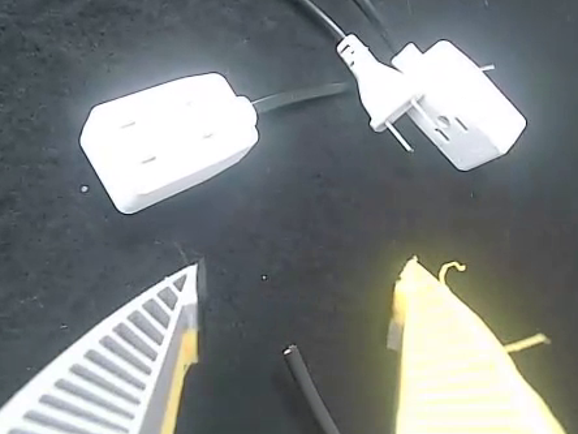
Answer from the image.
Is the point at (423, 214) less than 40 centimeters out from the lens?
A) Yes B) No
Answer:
A)
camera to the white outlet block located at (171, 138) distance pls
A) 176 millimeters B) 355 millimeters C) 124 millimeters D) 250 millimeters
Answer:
A)
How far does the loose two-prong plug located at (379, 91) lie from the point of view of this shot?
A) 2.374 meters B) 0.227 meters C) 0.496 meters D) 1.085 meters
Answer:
B)
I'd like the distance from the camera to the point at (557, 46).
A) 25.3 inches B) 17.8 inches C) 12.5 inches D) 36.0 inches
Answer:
C)
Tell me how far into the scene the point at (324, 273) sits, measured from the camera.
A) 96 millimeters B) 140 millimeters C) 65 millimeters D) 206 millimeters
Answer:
D)
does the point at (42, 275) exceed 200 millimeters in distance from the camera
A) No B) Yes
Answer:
A)
